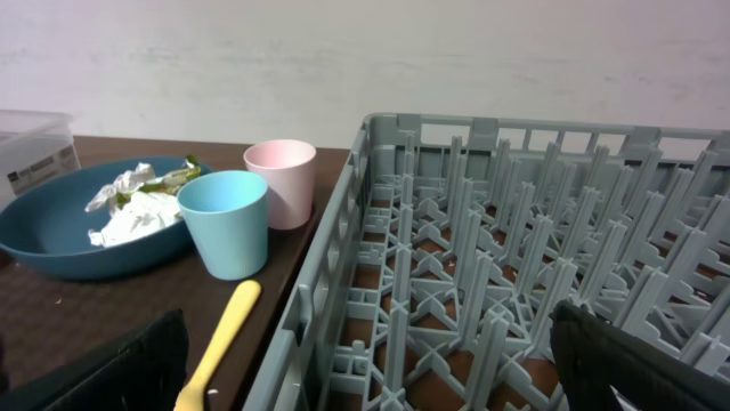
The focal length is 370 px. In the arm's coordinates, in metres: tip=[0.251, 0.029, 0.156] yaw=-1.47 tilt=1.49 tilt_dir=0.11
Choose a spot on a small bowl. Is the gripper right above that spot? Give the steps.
Small bowl: at (47, 223)
Going straight down, the gripper lands: below the image
Error right in the image: about -0.339 m
Error up in the image: about 0.261 m
Image right, in the arm's axes = (cos(yaw), sin(yaw)) = (cos(-1.47), sin(-1.47)) = (0.101, -0.995)
Image up, in the arm's axes = (-sin(yaw), cos(yaw)) = (0.995, 0.101)
Move = error right * image right + error up * image up = -0.339 * (0.101, -0.995) + 0.261 * (0.995, 0.101) = (0.225, 0.364) m
Goal = tip + move = (0.251, 0.029) + (0.225, 0.364) = (0.476, 0.393) m
Length of the move = sqrt(0.225^2 + 0.364^2) = 0.428 m
Lined up (within 0.02 m)? 0.428 >= 0.02, so no
